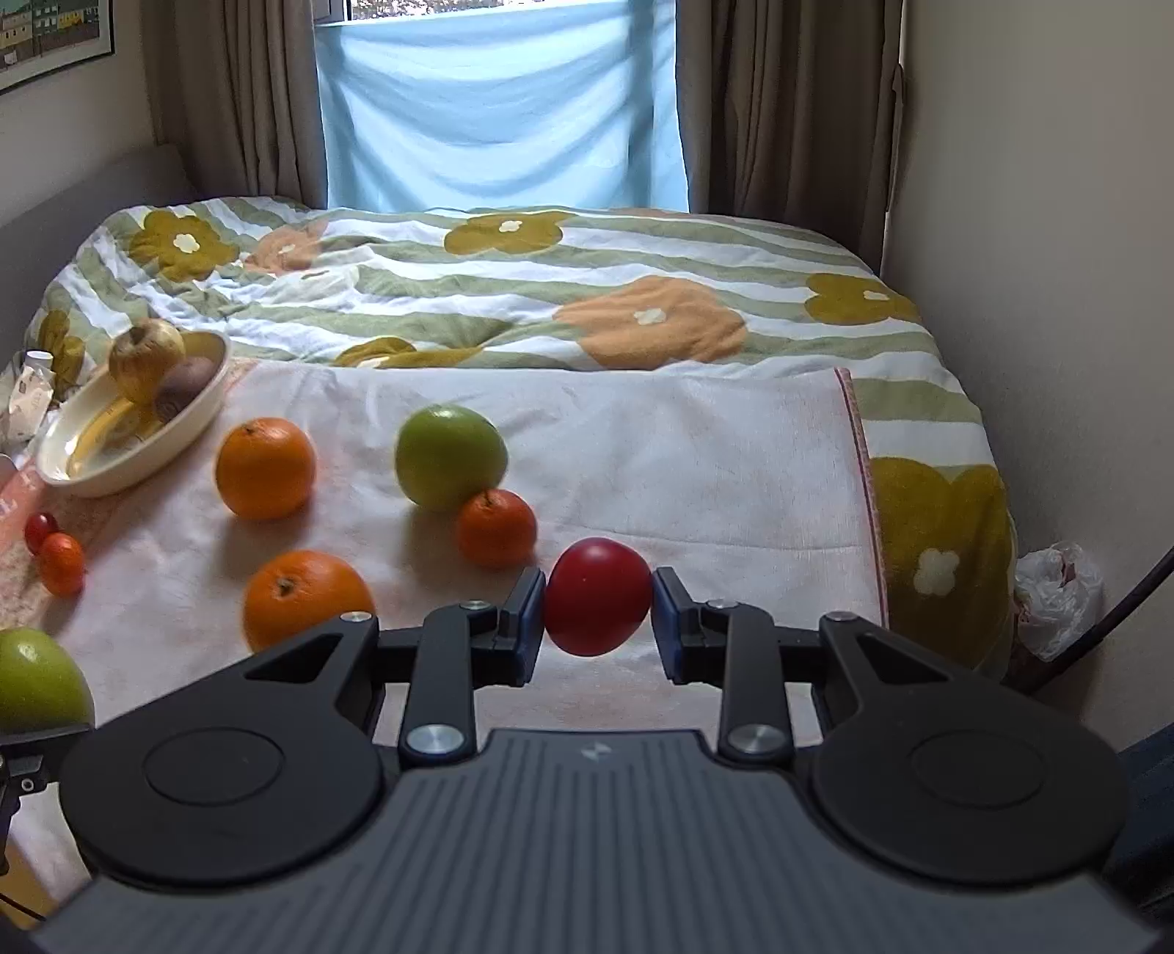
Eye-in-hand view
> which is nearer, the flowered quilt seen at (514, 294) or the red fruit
red fruit
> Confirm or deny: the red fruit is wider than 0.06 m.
No
